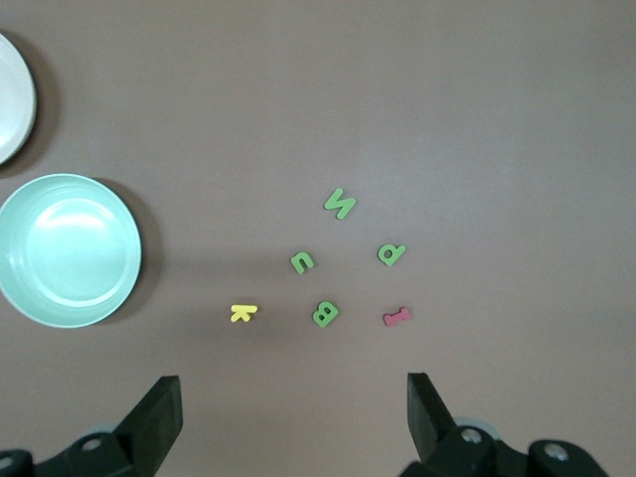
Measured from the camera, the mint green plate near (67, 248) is 509 mm away.
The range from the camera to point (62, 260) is 510 mm.
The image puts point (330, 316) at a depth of 496 mm.
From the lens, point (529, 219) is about 487 mm away.
